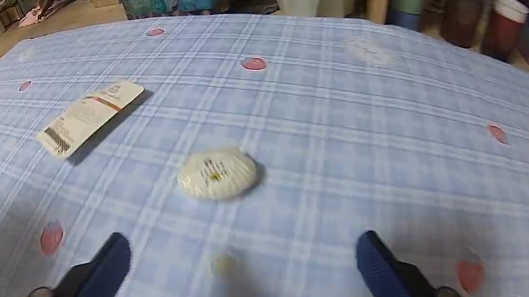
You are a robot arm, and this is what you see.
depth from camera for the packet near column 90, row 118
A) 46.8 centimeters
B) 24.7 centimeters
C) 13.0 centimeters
B) 24.7 centimeters
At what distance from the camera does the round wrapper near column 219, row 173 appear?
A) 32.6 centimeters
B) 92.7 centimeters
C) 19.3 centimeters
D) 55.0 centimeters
C) 19.3 centimeters
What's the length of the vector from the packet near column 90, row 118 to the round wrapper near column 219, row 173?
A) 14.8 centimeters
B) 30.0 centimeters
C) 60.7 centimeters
A) 14.8 centimeters
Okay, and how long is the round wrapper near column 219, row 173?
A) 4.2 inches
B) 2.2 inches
B) 2.2 inches
